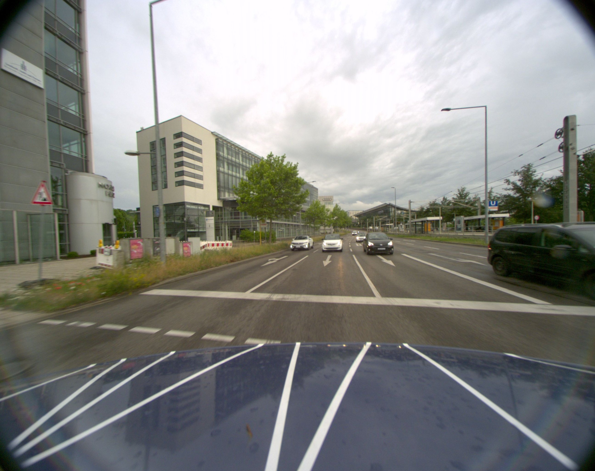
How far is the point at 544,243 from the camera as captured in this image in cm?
557

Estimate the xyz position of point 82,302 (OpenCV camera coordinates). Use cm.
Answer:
(-522, 157, 504)

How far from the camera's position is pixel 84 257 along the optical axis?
15361mm

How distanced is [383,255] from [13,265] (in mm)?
23138

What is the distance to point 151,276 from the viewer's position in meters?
7.66

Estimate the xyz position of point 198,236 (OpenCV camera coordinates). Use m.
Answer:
(-21.20, -0.38, 44.12)

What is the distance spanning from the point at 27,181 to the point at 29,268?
7.11 metres

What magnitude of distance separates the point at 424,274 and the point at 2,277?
677 inches

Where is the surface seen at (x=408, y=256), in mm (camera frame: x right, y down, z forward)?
(7107, 1189, 13519)

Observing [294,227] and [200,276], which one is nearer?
[200,276]

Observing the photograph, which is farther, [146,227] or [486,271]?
[146,227]

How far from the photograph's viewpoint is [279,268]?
1059 centimetres

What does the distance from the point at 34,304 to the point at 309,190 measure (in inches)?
793

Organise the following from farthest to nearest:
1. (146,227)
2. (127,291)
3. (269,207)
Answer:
1. (146,227)
2. (269,207)
3. (127,291)

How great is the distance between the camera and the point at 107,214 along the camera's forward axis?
18.3 m

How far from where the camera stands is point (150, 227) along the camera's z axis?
42435 millimetres

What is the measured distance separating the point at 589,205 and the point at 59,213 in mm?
65945

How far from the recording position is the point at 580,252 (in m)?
4.49

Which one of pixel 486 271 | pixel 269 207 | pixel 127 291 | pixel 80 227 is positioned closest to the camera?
pixel 127 291

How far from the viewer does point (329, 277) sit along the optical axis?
8074mm

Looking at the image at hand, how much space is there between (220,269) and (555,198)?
175 ft

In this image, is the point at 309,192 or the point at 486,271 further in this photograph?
the point at 309,192

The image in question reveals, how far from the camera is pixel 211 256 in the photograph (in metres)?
10.3
